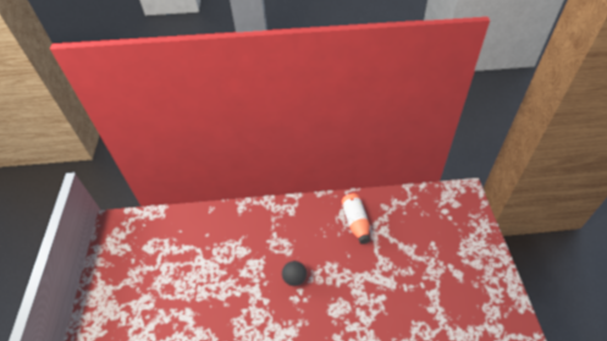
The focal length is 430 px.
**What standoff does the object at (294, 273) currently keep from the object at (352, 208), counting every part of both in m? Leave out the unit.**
0.155

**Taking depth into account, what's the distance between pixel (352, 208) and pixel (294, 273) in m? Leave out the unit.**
0.242

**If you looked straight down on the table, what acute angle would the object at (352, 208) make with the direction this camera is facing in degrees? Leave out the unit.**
9

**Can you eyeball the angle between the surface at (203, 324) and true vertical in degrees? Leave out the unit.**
90

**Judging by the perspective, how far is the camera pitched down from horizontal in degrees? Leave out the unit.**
49

